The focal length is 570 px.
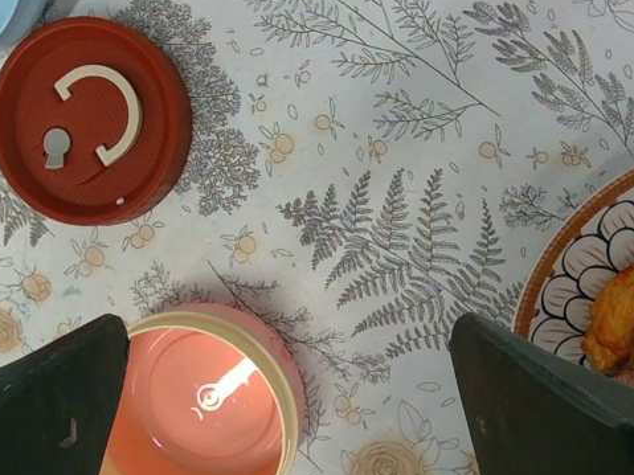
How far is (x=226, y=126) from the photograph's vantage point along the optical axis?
321 millimetres

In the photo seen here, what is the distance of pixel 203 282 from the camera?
0.329m

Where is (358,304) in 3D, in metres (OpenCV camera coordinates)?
(0.022, 0.038, 0.319)

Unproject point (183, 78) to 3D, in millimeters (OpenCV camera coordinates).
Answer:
(-76, -89, 322)

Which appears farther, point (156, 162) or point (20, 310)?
point (20, 310)

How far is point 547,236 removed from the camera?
30.5cm

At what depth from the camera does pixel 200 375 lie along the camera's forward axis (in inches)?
12.96

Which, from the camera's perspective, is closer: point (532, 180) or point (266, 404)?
point (532, 180)

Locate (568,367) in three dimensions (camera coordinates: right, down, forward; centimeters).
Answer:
(4.5, 2.4, 10.5)

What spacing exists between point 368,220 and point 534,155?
0.091m

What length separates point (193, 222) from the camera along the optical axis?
0.328 meters

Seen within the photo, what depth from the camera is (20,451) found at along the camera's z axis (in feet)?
0.290

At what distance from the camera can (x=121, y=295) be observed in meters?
0.336

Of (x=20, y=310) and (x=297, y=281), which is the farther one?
(x=20, y=310)

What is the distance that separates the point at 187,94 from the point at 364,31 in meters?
0.103

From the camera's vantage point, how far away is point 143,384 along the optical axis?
33.0cm

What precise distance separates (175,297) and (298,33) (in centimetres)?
16.4

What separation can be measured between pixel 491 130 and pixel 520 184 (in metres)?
0.032

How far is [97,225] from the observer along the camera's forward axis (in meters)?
0.320

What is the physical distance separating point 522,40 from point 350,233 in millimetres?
133

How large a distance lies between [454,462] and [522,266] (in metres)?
0.115
